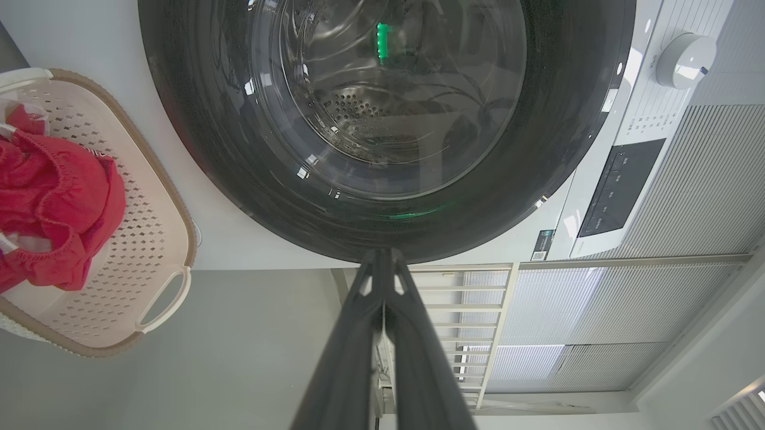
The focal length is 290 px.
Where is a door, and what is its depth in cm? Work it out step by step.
Position in the image: (198, 138)
Opposite edges: (176, 131), (597, 131)
Span in the image = 597 - 176 = 421 px
True span: about 45.6 cm
Distance from the camera = focal length * true span / span in the image = 290 * 45.6 / 421 = 31.4 cm
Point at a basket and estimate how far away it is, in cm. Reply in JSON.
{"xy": [149, 233], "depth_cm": 41.6}
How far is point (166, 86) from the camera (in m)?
0.30
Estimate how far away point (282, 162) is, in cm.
38.2
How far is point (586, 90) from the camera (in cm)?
27.1
